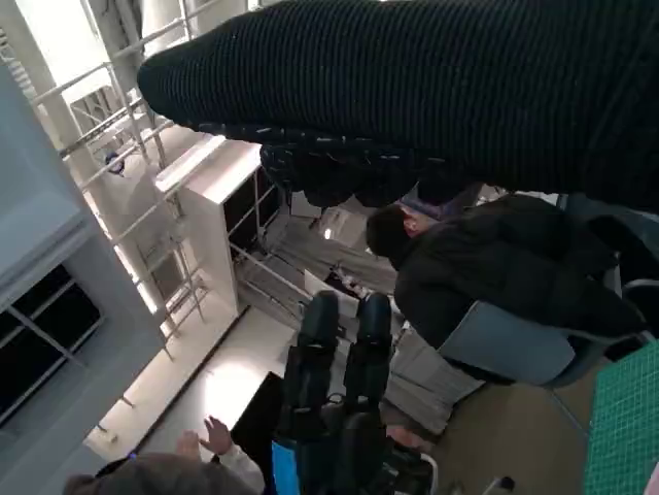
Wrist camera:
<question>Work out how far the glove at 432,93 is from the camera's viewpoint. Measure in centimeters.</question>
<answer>Estimated at 8 centimeters.</answer>
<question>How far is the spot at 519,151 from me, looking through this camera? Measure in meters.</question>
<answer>Depth: 0.07 meters.</answer>
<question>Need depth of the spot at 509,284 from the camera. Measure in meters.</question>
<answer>Estimated at 0.83 meters.</answer>
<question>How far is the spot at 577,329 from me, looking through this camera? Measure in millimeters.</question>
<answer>819 millimeters from the camera.</answer>
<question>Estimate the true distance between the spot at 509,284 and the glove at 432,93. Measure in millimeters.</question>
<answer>~833 millimeters</answer>
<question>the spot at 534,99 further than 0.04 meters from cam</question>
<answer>Yes.</answer>
